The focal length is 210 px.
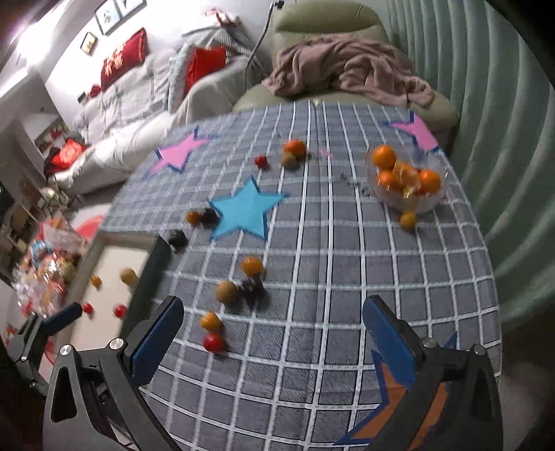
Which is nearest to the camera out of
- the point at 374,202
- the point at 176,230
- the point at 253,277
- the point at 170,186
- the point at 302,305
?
the point at 302,305

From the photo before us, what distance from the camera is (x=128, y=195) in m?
0.437

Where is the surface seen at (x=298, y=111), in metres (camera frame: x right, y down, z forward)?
(0.067, -0.320, 0.473)

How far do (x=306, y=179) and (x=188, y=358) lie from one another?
299 millimetres

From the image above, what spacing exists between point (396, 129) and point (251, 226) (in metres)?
0.376

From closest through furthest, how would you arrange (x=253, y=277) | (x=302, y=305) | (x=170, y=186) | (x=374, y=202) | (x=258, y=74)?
(x=302, y=305)
(x=253, y=277)
(x=374, y=202)
(x=170, y=186)
(x=258, y=74)

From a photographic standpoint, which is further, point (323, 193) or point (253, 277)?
point (323, 193)

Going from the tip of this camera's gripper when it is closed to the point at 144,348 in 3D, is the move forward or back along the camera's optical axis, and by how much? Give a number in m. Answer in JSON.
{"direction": "back", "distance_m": 0.064}

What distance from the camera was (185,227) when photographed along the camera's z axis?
32.1 centimetres

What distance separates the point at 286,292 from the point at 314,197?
0.142m

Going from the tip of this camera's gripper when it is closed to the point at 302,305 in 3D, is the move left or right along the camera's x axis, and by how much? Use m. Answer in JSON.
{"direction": "right", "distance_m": 0.031}

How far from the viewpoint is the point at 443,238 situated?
0.214m

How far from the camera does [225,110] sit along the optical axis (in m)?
0.832

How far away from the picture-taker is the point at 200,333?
219 mm

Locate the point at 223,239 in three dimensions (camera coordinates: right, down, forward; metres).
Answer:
(-0.068, 0.004, 0.289)

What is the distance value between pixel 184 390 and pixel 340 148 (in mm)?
441

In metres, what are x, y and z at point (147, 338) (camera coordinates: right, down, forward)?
(-0.052, 0.042, 0.070)

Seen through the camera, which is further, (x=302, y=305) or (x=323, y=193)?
(x=323, y=193)

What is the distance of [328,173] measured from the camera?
320 mm

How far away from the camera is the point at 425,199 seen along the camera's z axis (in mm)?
216

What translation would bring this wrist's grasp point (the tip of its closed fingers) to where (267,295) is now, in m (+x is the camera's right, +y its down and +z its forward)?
(-0.006, 0.029, 0.102)

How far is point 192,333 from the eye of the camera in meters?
0.220

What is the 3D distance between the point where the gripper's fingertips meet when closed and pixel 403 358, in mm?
86

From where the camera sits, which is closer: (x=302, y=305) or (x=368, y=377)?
(x=368, y=377)

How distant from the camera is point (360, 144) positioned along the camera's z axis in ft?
1.151

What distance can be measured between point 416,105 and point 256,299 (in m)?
0.870

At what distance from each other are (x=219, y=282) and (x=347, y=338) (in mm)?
148
